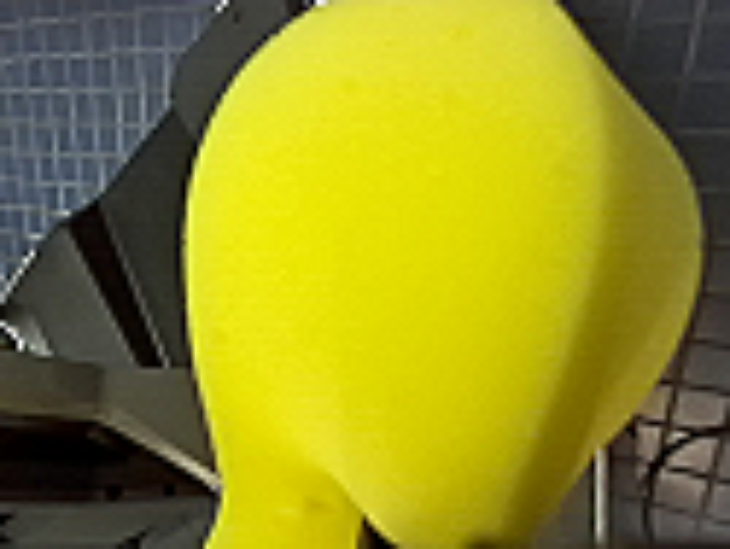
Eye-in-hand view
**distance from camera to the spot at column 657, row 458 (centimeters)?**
60 centimeters.

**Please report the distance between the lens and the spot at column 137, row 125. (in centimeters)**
73 centimeters.

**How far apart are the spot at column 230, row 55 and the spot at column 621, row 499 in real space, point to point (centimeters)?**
65 centimeters.

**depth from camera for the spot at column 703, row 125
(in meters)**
0.52 meters.

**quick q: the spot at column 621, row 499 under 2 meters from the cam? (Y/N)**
Y.

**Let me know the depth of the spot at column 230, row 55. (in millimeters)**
360 millimeters.

